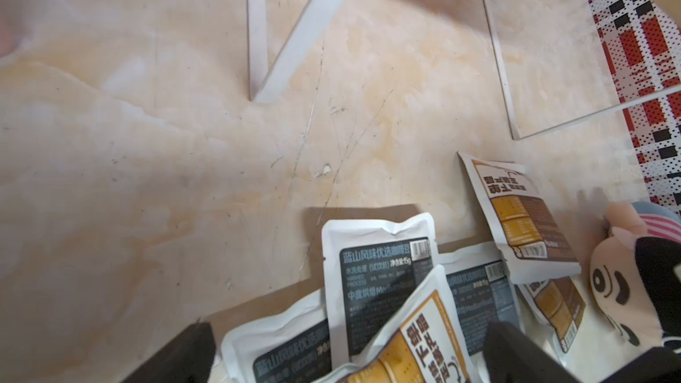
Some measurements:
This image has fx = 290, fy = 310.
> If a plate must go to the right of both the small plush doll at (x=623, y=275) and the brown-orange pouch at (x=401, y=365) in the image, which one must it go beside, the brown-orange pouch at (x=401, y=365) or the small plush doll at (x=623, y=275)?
The small plush doll.
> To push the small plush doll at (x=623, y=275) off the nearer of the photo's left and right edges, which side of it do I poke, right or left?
Left.
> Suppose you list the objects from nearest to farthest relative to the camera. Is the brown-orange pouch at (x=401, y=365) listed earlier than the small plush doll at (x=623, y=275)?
Yes.
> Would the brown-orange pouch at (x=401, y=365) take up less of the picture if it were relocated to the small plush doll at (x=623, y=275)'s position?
Yes.
